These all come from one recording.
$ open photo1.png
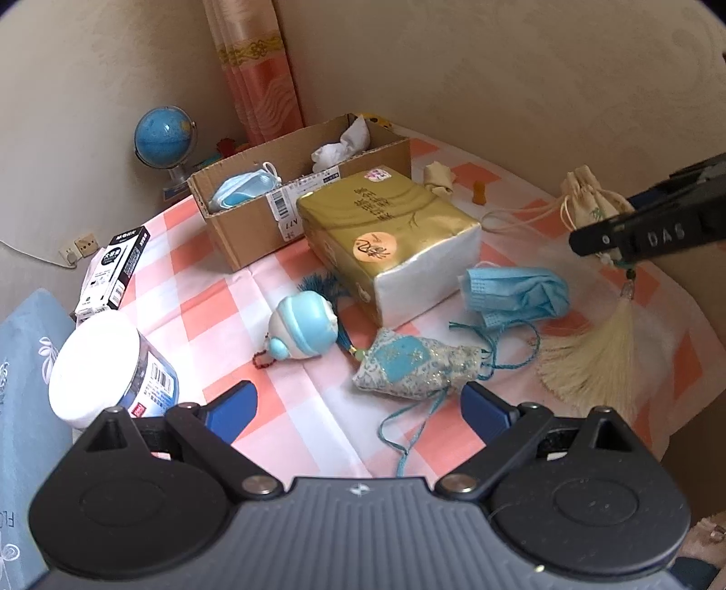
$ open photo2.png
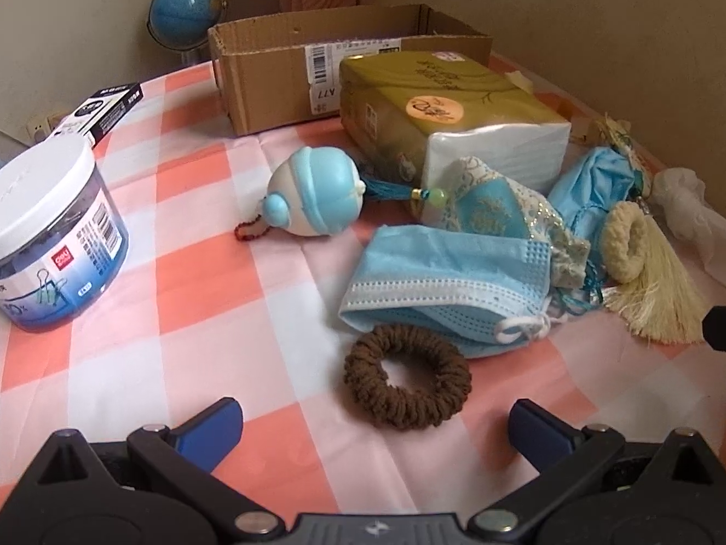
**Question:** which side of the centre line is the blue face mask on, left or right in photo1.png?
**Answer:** right

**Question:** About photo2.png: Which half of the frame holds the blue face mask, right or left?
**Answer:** right

